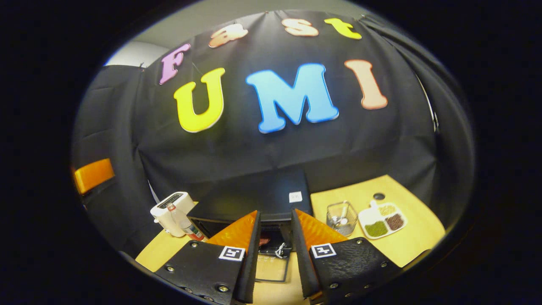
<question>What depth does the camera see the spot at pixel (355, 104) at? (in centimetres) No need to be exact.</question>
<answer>47 centimetres</answer>
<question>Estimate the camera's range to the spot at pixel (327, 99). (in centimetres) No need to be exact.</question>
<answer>48 centimetres</answer>
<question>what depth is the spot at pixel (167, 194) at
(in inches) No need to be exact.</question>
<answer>23 inches</answer>
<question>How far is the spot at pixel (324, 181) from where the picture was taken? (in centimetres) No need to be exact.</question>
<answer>56 centimetres</answer>
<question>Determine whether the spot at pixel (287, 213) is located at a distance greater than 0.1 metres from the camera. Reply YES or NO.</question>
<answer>YES</answer>
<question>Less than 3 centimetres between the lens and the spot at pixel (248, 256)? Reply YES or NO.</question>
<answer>NO</answer>
